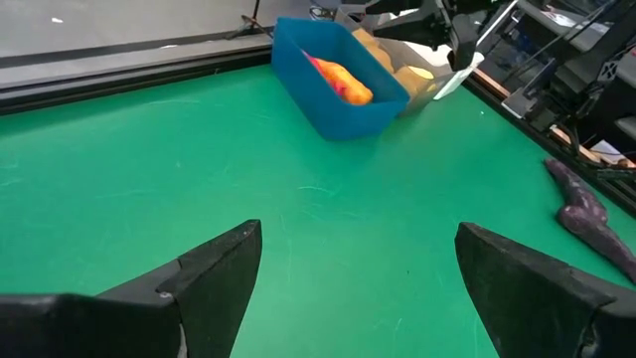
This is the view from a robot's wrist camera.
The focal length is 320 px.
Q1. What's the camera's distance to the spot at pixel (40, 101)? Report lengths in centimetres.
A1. about 29 cm

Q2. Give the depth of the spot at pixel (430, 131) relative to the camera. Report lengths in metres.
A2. about 0.53 m

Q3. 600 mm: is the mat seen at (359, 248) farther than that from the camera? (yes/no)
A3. no

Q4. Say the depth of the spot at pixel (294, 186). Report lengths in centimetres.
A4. about 35 cm

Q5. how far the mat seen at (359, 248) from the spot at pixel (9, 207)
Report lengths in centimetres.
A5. about 29 cm

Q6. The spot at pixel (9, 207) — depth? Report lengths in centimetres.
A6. about 23 cm

